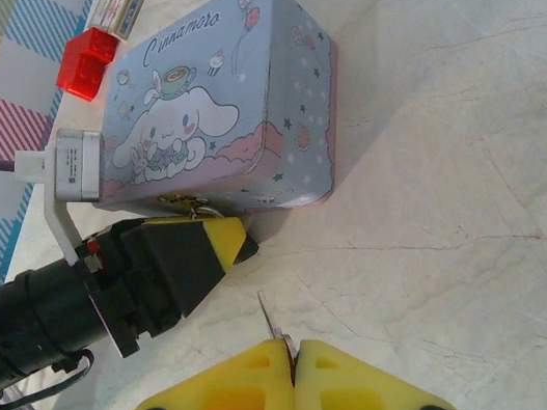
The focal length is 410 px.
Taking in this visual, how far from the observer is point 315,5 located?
314 mm

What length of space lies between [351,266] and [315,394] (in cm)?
18.0

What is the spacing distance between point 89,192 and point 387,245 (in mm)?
174

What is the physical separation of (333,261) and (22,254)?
0.50 meters

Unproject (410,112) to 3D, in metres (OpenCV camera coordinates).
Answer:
(0.082, -0.055, 0.242)

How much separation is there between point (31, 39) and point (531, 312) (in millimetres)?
732

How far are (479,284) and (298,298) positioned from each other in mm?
109

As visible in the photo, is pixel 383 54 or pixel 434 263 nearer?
pixel 434 263

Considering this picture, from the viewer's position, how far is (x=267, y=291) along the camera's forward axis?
28.0 cm

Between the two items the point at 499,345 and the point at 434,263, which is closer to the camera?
the point at 499,345

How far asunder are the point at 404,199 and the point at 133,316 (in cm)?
16.7

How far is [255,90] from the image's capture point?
213 millimetres

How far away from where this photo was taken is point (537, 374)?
0.17 metres

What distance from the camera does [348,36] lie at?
286 mm

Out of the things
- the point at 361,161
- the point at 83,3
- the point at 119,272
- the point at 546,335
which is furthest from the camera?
the point at 83,3

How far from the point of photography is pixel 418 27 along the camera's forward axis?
25.1cm

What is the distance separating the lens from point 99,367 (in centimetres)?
38.4

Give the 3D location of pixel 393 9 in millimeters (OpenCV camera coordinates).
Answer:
(80, -129, 267)

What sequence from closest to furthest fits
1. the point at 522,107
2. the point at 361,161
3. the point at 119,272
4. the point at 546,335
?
the point at 546,335, the point at 522,107, the point at 119,272, the point at 361,161

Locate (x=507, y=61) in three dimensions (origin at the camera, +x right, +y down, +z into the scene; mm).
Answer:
(124, -76, 212)

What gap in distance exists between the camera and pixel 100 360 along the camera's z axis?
1.271ft

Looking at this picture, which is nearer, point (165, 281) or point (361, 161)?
point (165, 281)

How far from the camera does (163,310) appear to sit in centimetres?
23.3
